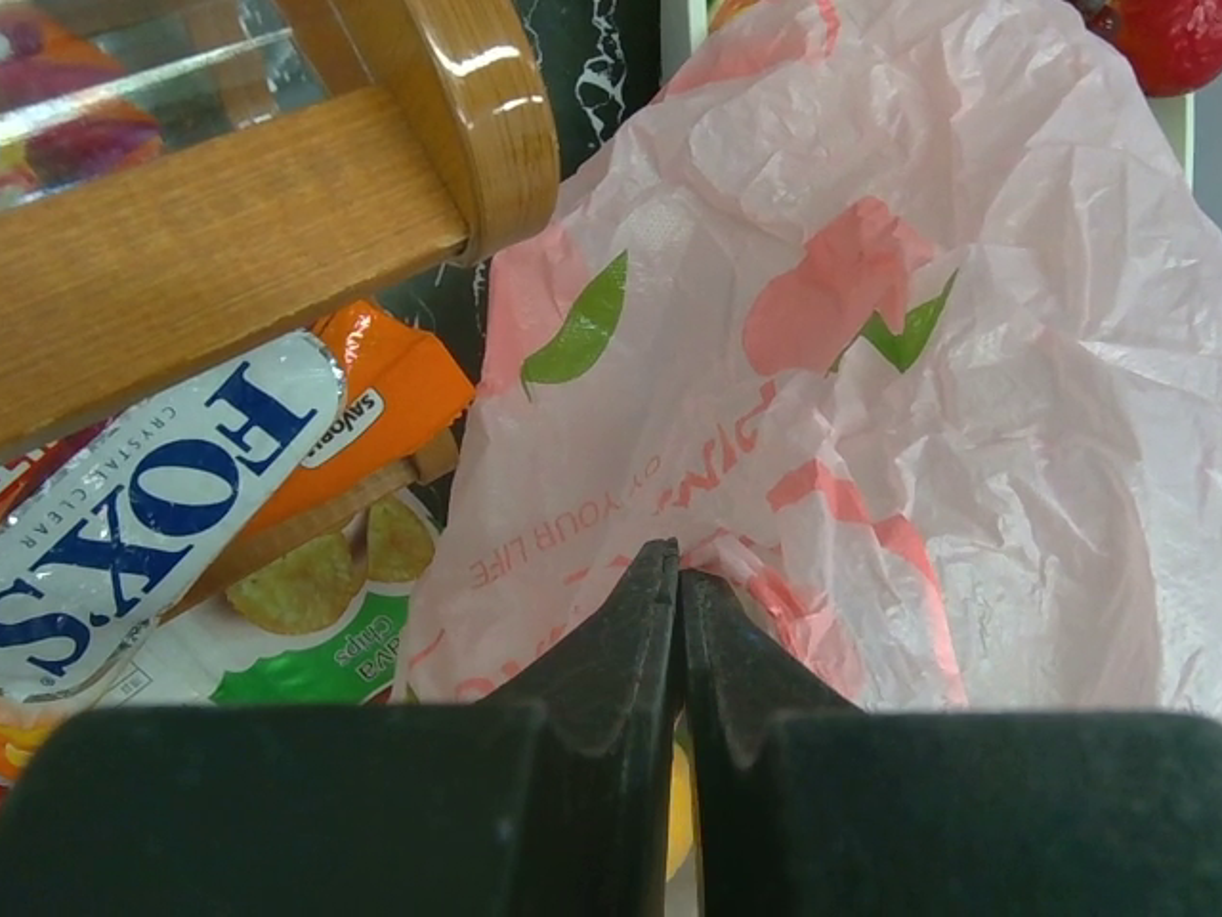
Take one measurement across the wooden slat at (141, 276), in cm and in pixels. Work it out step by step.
Real span: about 2.0 cm
Edges: (99, 181), (185, 375)
Apparent span = sqrt((185 - 99)^2 + (375 - 181)^2) = 212 px
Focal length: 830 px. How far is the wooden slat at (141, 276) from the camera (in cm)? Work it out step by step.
Distance from the camera = focal length * real span / apparent span = 830 * 2.0 / 212 = 7.8 cm
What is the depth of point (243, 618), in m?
0.249
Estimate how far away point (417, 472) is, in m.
0.223
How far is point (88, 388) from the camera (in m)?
0.078
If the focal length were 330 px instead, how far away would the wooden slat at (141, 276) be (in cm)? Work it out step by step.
Distance from the camera = focal length * real span / apparent span = 330 * 2.0 / 212 = 3.1 cm
